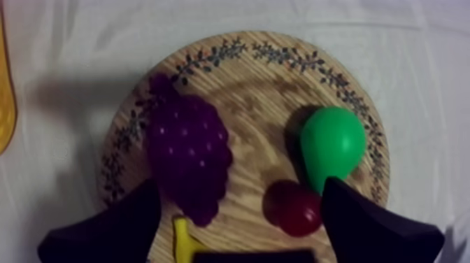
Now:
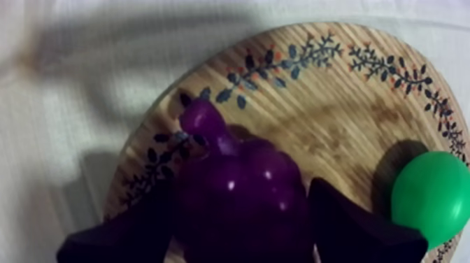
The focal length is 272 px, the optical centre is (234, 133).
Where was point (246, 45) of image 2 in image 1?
[186, 48]
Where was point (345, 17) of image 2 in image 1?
[252, 27]
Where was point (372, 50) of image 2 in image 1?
[269, 45]
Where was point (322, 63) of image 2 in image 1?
[234, 56]
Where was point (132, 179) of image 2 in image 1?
[121, 129]
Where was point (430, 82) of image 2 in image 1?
[322, 62]
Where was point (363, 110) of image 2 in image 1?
[267, 84]
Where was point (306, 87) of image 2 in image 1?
[225, 71]
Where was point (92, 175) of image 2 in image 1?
[96, 132]
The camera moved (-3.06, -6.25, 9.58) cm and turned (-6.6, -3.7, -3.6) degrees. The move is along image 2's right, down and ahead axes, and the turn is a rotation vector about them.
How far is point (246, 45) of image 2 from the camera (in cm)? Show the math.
Match in image 1: (186, 48)
Lens distortion: too large to triangulate
Estimated depth ≈ 14.3 cm
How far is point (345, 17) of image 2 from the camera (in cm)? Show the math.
Match in image 1: (252, 27)
Lens distortion: too large to triangulate
Estimated depth ≈ 16.1 cm
